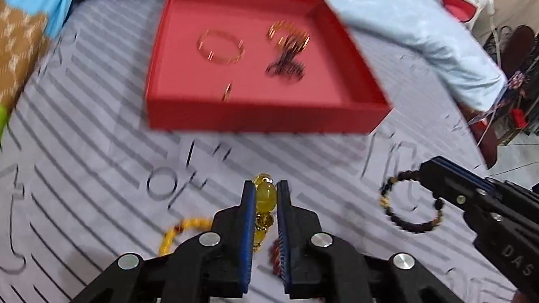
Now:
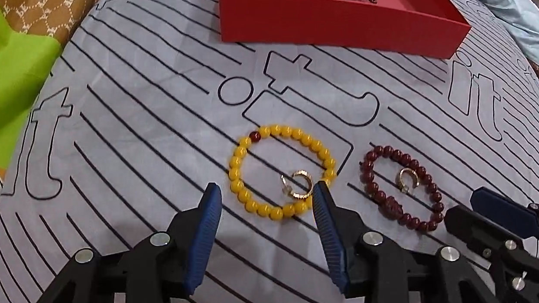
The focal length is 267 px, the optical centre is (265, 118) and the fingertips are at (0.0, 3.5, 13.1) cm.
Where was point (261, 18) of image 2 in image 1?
[184, 115]
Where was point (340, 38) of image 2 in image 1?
[261, 126]
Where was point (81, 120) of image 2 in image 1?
[33, 203]
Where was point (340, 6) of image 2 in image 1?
[259, 105]
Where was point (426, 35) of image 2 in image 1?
[345, 119]
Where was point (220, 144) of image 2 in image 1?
[151, 235]
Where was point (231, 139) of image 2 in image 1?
[159, 230]
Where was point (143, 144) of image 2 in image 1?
[88, 231]
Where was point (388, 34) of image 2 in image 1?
[307, 122]
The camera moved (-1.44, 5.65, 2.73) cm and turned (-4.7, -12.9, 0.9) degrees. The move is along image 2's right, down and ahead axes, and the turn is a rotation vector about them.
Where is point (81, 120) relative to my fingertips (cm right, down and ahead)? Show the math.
In image 1: (33, 203)
Lens distortion: too large to triangulate
Depth by eye ≈ 16.2 cm
Right of the camera ≈ -13.5 cm
Down from the camera ≈ 0.1 cm
From the fingertips = (right, down, depth) - fingertips = (-13.5, 0.1, 16.2) - (0.0, 3.5, 13.1) = (-13.5, -3.4, 3.1) cm
Between the fingers? no
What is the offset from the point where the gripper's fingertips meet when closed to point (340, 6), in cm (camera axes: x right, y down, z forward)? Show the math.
In image 1: (259, 105)
Lens distortion: too large to triangulate
Depth by eye ≈ 18.4 cm
Right of the camera ≈ 5.7 cm
Down from the camera ≈ -8.5 cm
From the fingertips = (right, down, depth) - fingertips = (5.7, -8.5, 18.4) - (0.0, 3.5, 13.1) = (5.7, -12.0, 5.3) cm
Between the fingers? no
